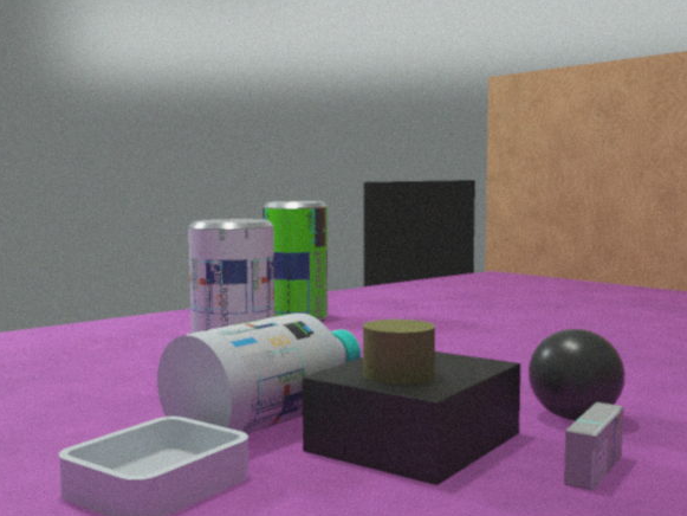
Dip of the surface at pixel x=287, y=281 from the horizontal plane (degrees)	90
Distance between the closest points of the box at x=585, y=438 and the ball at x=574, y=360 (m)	0.034
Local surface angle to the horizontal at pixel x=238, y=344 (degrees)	35
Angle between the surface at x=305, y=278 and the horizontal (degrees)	90
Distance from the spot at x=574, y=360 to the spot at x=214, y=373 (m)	0.206
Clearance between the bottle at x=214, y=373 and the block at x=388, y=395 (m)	0.014
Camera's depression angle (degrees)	6
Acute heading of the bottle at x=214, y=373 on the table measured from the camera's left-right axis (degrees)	51
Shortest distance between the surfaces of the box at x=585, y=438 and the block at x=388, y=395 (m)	0.044
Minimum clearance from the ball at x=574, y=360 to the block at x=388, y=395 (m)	0.022
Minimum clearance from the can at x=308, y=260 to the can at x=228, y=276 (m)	0.063
